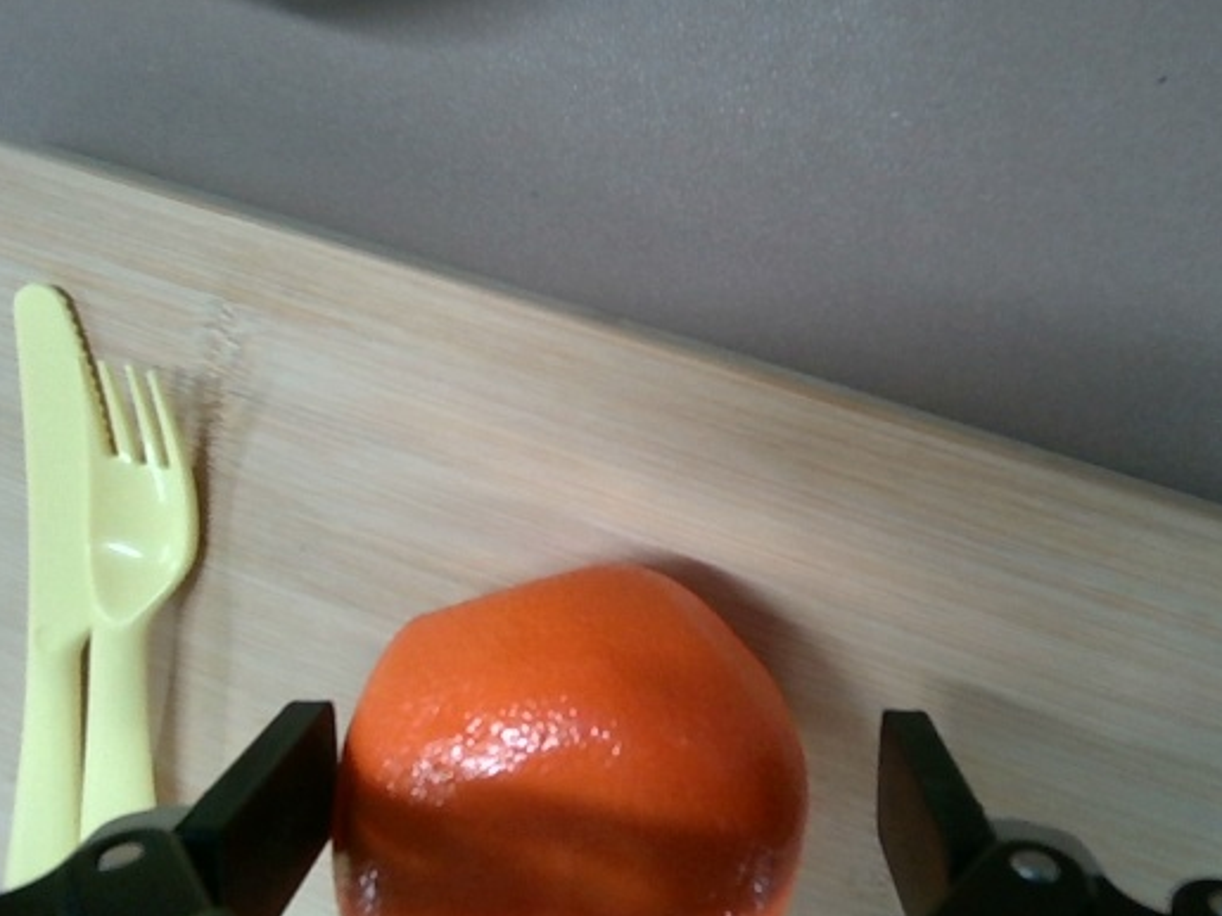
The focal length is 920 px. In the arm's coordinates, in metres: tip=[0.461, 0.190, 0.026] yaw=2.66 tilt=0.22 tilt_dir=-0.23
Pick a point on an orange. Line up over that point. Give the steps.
Orange: pixel (573, 781)
Where the gripper would land: (609, 761)
Error right in the picture ≈ 0.004 m
Error up in the picture ≈ 0.016 m (measured parallel to the ground, though from here the point appears below the landing spot)
Picture right, in the arm's axes = (cos(yaw), sin(yaw)) = (cos(2.66), sin(2.66)) = (-0.886, 0.463)
Picture up, in the arm's axes = (-sin(yaw), cos(yaw)) = (-0.463, -0.886)
Move = error right × picture right + error up × picture up = 0.004 × (-0.886, 0.463) + 0.016 × (-0.463, -0.886) = (-0.011, -0.012) m
Goal = tip + move = (0.461, 0.190) + (-0.011, -0.012) = (0.450, 0.178) m
Length of the move = √((-0.011)² + (-0.012)²) = 0.016 m
Lined up before the move (within 0.02 m)? 0.016 < 0.02, so yes
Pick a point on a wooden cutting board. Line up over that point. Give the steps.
Wooden cutting board: pixel (1168, 677)
Where the gripper would land: (609, 761)
Error right in the picture ≈ 0.096 m
Error up in the picture ≈ 0.014 m
Picture right, in the arm's axes = (cos(yaw), sin(yaw)) = (cos(2.66), sin(2.66)) = (-0.886, 0.463)
Picture up, in the arm's axes = (-sin(yaw), cos(yaw)) = (-0.463, -0.886)
Move = error right × picture right + error up × picture up = 0.096 × (-0.886, 0.463) + 0.014 × (-0.463, -0.886) = (-0.092, 0.032) m
Goal = tip + move = (0.461, 0.190) + (-0.092, 0.032) = (0.369, 0.222) m
Length of the move = √((-0.092)² + 0.032²) = 0.097 m
Lined up before the move (within 0.02 m)? 0.097 ≥ 0.02, so no
